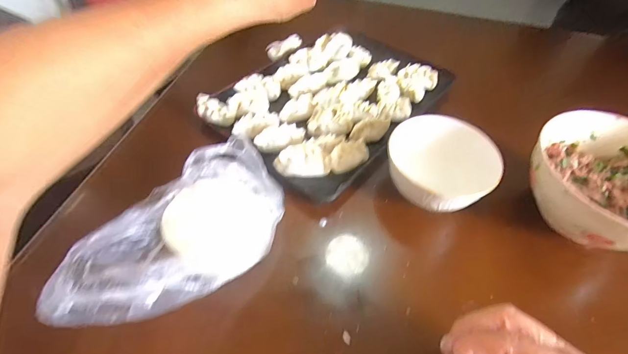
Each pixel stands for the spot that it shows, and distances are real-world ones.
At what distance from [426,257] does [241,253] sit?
8.52 inches

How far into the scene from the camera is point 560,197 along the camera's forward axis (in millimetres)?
309

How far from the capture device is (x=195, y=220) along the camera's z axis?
0.309m

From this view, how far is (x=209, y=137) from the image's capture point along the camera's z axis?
431mm

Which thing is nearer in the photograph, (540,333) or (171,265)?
(540,333)

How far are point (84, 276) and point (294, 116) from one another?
0.941 feet

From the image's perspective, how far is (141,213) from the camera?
0.304 metres

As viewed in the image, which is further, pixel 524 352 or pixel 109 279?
pixel 109 279

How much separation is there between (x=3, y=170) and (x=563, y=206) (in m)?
0.411

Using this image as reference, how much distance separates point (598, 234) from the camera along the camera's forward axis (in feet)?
0.967

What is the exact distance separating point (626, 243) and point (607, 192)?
0.058 m

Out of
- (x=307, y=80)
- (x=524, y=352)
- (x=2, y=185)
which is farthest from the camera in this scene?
(x=307, y=80)

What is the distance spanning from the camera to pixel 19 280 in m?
0.316

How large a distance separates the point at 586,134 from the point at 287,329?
37.6cm

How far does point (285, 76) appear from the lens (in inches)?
19.07

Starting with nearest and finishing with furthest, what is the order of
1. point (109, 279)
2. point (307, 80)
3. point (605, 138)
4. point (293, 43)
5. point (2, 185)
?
point (2, 185), point (109, 279), point (605, 138), point (307, 80), point (293, 43)

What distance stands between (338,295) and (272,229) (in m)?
0.096

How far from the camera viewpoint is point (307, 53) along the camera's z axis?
1.696 feet

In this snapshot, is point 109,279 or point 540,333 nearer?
point 540,333

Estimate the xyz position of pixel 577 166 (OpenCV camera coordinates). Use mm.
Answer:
(271, -10, 347)

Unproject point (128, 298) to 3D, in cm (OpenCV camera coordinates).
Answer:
(-12.6, 8.3, 22.9)

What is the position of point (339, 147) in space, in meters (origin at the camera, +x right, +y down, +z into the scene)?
(0.029, -0.034, 0.383)

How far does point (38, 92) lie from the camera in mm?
171
